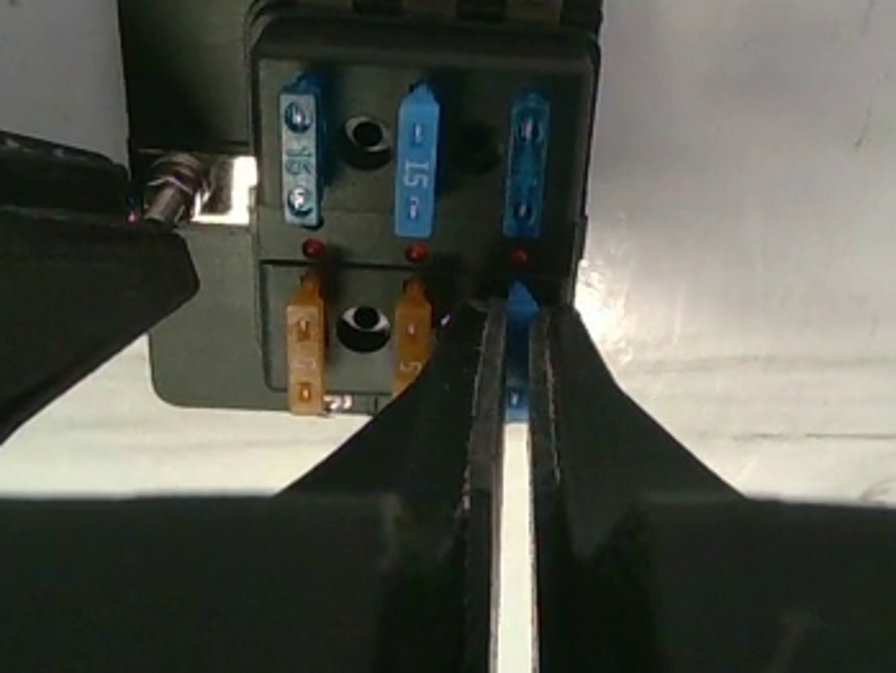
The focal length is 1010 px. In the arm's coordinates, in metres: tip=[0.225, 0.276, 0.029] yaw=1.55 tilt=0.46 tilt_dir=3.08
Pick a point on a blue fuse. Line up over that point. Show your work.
Blue fuse: pixel (417, 116)
Going straight down, the gripper lands at: (500, 258)
Offset right in the picture ≈ -0.010 m
Offset up in the picture ≈ 0.033 m
Picture right, in the arm's axes = (cos(yaw), sin(yaw)) = (cos(1.55), sin(1.55)) = (0.021, 1.000)
Picture up, in the arm's axes = (-sin(yaw), cos(yaw)) = (-1.000, 0.021)
Move = offset right · picture right + offset up · picture up = -0.010 · (0.021, 1.000) + 0.033 · (-1.000, 0.021) = (-0.033, -0.009) m
New position = tip + move = (0.225, 0.276) + (-0.033, -0.009) = (0.192, 0.267) m
Distance to move = √((-0.033)² + (-0.009)²) = 0.034 m
Already lined up (within 0.02 m)? 0.034 ≥ 0.02, so no
